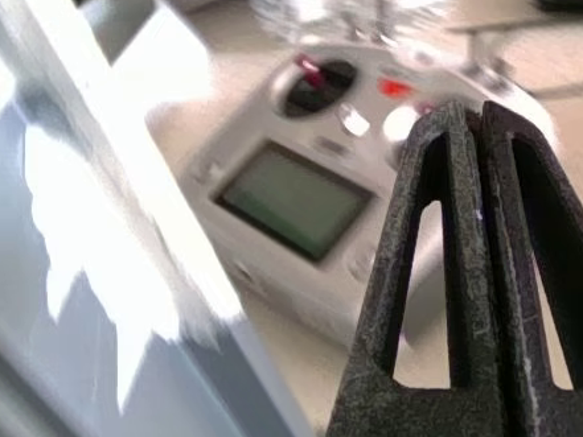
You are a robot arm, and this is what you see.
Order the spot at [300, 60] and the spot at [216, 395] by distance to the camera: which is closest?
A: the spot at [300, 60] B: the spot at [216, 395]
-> B
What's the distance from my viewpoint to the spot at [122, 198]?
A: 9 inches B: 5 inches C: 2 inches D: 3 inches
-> A
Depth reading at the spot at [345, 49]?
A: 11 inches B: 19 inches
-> B
